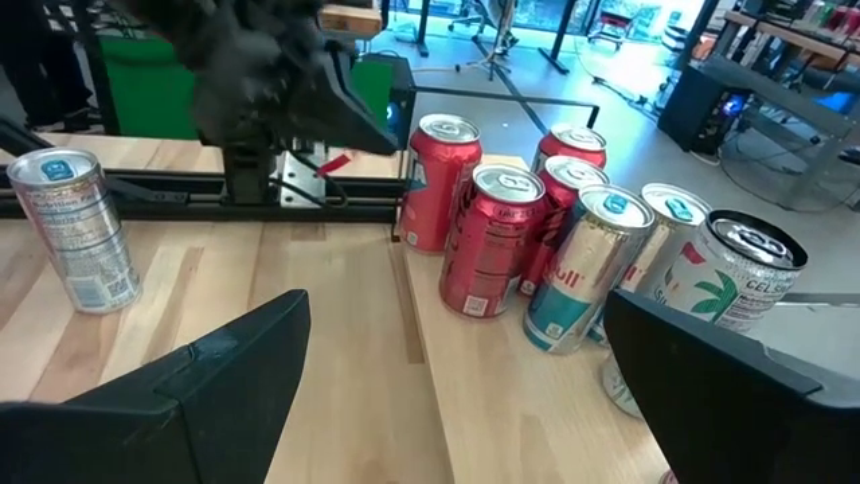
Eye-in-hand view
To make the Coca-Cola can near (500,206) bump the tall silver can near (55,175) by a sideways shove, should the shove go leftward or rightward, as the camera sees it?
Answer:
leftward
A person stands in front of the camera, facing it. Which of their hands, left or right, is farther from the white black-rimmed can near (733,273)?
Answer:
right
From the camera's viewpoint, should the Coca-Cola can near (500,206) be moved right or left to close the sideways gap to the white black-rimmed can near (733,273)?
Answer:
right
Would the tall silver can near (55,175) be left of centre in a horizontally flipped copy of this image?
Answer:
no
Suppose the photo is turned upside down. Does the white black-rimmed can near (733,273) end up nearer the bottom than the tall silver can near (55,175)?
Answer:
no
